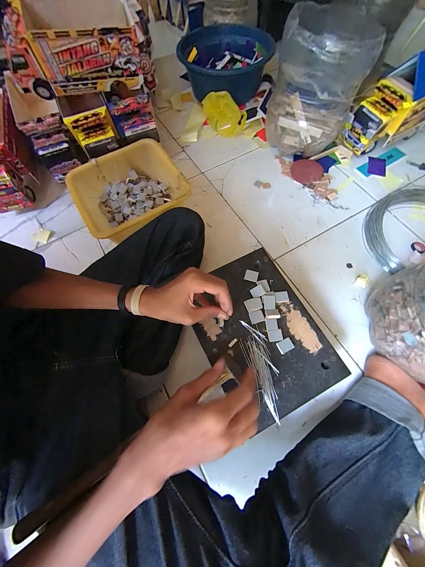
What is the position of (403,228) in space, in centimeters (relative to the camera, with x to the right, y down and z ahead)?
(54.7, -15.7, 60.5)

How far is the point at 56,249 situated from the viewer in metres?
0.626

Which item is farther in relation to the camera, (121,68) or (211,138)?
(211,138)

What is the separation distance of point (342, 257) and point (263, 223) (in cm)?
23.6

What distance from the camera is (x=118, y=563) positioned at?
24.1 cm

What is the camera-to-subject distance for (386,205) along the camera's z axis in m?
0.628

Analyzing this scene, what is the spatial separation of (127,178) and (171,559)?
0.760 metres

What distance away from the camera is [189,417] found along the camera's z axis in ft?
0.754

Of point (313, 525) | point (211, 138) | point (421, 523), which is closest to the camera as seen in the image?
point (313, 525)

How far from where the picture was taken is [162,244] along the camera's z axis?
45.6cm

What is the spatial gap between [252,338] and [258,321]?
0.032m

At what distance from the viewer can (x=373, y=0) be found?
591mm

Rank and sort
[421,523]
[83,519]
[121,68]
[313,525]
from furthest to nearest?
[121,68] > [421,523] > [313,525] > [83,519]

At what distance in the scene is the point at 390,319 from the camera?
41.1 centimetres

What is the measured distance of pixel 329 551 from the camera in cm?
25.5

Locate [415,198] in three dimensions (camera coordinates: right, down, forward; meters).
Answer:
(0.584, -0.245, 0.608)

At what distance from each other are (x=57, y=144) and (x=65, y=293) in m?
0.561

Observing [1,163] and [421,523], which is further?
[1,163]

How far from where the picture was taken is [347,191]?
26.05 inches

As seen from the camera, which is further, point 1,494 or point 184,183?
point 184,183

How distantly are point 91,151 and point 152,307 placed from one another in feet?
2.051

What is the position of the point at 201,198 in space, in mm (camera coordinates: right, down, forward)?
(-36, -272, 675)

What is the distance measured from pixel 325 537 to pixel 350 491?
77 millimetres
